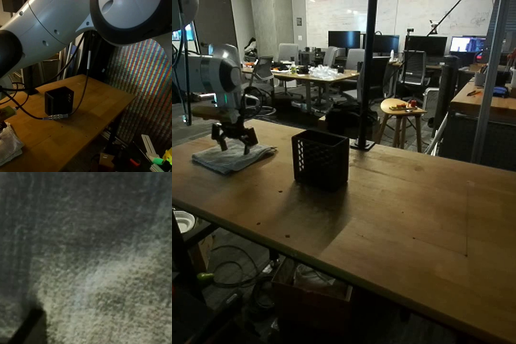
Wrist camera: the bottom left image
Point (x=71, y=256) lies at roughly 0.136 m from the camera.
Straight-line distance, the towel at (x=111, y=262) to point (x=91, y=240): 0.015 m.
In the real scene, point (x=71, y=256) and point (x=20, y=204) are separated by 0.035 m, point to point.
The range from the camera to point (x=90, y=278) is 0.139 m.
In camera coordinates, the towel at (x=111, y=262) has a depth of 0.139 m.
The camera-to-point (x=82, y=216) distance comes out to 0.134 m.
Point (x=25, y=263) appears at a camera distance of 0.136 m.
